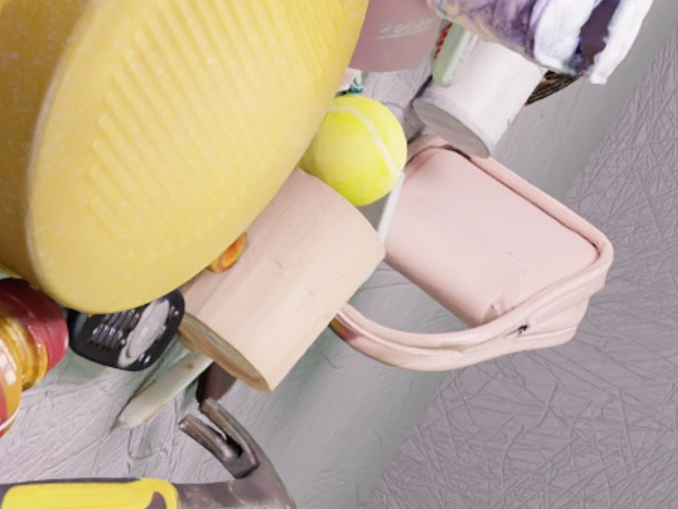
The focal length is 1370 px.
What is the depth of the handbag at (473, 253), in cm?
103.5
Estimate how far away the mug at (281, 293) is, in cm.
79.9
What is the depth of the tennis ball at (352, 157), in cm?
80.1
